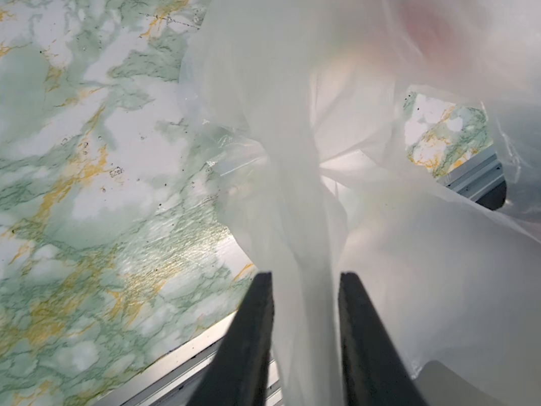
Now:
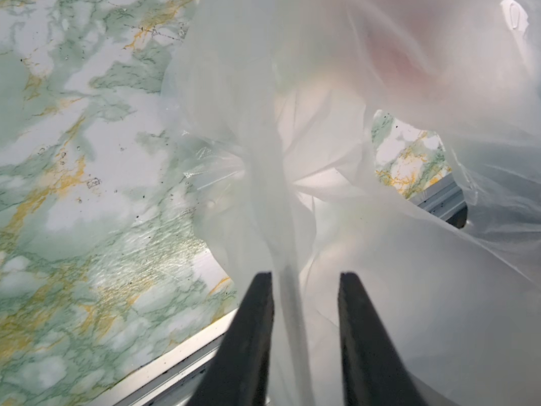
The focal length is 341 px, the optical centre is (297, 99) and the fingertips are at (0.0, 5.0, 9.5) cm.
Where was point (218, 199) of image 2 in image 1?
[240, 186]
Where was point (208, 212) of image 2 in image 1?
[230, 198]
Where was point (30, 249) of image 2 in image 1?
[58, 237]
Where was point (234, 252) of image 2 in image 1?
[259, 238]
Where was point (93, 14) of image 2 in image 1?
[108, 4]
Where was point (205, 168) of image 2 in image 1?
[227, 155]
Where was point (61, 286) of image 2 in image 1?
[89, 273]
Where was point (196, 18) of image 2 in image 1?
[211, 3]
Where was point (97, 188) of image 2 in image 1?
[120, 177]
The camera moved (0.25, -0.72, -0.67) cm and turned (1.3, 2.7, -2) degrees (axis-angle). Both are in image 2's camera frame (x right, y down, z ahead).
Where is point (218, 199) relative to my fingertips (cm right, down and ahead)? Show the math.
Same point in image 1: (240, 186)
Lens distortion: small
Corrected for the turn = (240, 186) rotated by (-1.3, -2.7, 2) degrees = (220, 193)
Shift in y = 193 - 199 = -6 px, too small to triangulate
Depth: about 31.5 cm
Right of the camera: about -7.4 cm
Down from the camera: about 8.7 cm
From the fingertips = (right, down, depth) - fingertips = (-7.4, 8.7, 31.5) - (0.0, 5.0, 9.5) = (-7.4, 3.7, 22.0) cm
If I closed now, would that point be between the fingertips? no
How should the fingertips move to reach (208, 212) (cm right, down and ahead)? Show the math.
Same point in image 1: (230, 198)
Lens distortion: small
Corrected for the turn = (230, 198) rotated by (-1.3, -2.7, 2) degrees = (209, 205)
Shift in y = 205 - 212 = -7 px, too small to triangulate
Depth: about 31.6 cm
Right of the camera: about -8.3 cm
Down from the camera: about 9.8 cm
From the fingertips = (right, down, depth) - fingertips = (-8.3, 9.8, 31.6) - (0.0, 5.0, 9.5) = (-8.3, 4.8, 22.1) cm
If I closed now, would that point be between the fingertips? no
